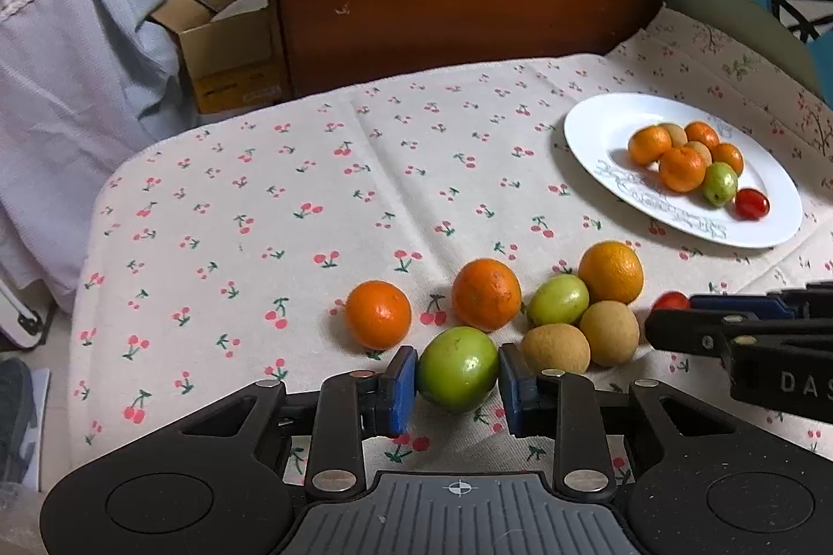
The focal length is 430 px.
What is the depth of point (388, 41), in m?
0.40
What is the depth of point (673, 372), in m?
0.18
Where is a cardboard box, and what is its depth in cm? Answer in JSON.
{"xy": [235, 71], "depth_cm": 47.4}
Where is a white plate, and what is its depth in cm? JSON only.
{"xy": [602, 123], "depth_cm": 32.8}
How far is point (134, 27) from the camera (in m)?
0.35
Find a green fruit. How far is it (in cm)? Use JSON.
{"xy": [458, 367], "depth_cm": 13.5}
